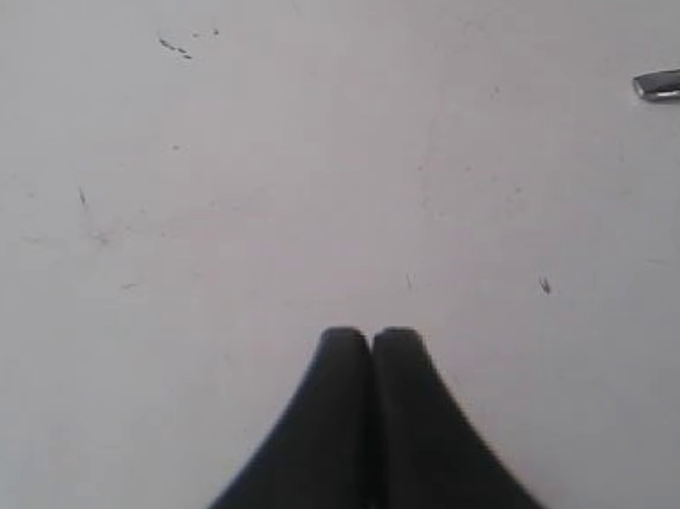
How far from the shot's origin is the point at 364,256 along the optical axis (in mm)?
255

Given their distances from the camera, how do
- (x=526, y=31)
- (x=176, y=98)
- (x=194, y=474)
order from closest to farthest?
(x=194, y=474), (x=176, y=98), (x=526, y=31)

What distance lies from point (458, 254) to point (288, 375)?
0.06 metres

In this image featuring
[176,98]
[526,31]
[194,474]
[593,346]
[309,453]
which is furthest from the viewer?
[526,31]

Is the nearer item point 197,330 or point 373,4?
point 197,330

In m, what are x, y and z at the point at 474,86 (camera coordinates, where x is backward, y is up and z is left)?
(-0.303, 0.059, -0.048)

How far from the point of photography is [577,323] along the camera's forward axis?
24.8 centimetres

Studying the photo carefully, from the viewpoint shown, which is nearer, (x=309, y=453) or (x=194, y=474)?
(x=309, y=453)

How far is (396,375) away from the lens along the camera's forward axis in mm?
102

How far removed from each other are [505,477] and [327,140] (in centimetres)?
20.8

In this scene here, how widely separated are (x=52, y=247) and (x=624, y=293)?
0.536ft

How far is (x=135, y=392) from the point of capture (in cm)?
22.5

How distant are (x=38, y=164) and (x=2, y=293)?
0.05 meters

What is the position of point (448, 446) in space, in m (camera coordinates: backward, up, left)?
(-0.088, -0.019, -0.011)

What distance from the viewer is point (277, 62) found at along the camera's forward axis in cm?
30.0

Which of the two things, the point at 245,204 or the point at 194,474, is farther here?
the point at 245,204

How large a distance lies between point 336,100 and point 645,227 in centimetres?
10.8

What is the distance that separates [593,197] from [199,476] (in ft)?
0.48

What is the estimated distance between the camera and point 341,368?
0.10 metres

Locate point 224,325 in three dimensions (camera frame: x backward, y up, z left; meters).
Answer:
(-0.238, -0.019, 0.031)

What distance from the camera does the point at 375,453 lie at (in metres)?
0.09

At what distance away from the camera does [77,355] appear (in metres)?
0.23

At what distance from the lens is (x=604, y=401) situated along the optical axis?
0.770ft
